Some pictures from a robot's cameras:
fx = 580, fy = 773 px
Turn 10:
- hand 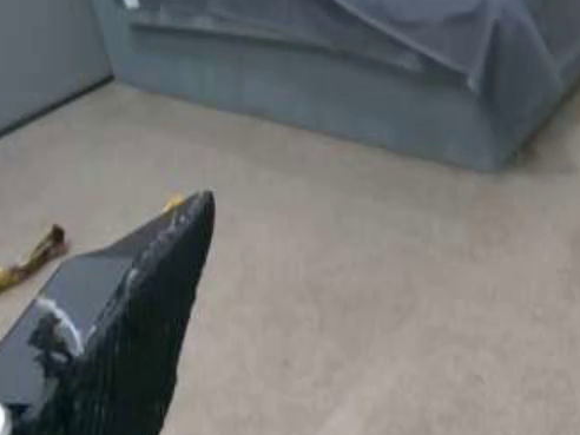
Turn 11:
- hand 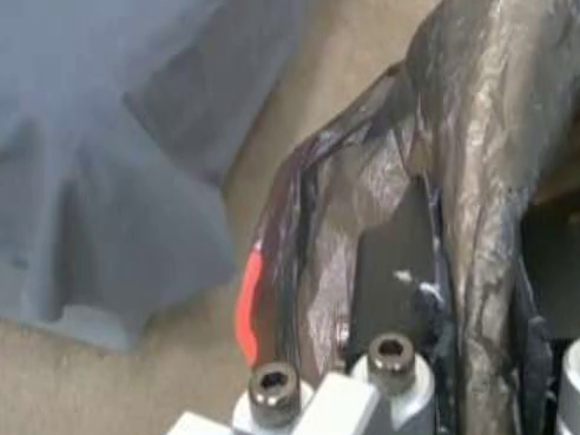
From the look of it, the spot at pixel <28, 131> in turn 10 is 1.88 m from the camera.
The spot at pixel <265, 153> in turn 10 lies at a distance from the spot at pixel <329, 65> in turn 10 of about 0.22 m.
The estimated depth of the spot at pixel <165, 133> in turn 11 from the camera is 0.50 m.
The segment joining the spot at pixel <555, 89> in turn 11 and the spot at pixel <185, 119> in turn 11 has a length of 0.43 m.
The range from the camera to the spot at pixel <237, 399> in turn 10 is 0.81 m.
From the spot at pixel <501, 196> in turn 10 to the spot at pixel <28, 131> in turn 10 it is 1.45 m.
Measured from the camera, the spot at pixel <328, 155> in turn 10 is 1.30 m away.
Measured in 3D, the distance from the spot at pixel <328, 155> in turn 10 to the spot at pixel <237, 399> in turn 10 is 0.59 m.
